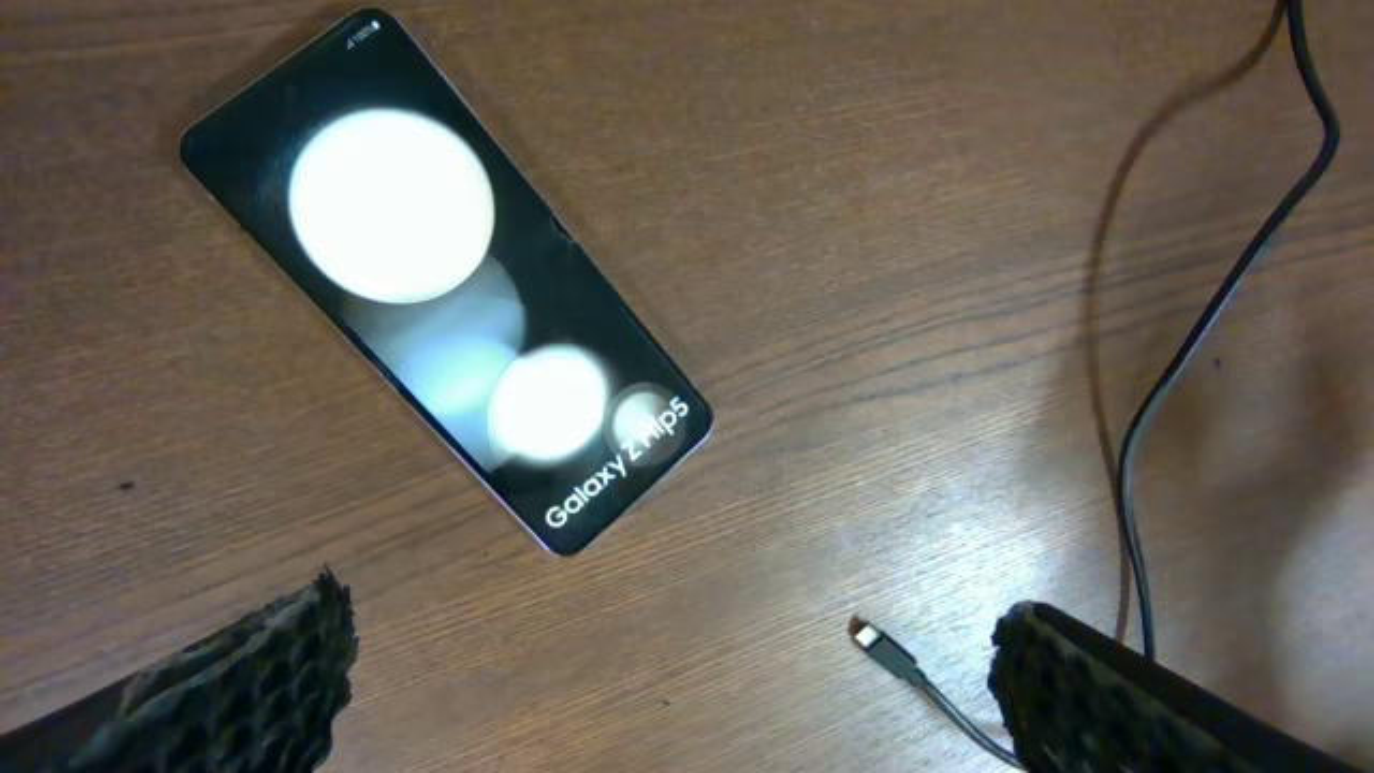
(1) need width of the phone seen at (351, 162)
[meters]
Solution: 0.07 meters
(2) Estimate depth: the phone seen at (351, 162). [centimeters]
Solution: 20 centimeters
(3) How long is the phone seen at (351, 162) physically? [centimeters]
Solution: 17 centimeters
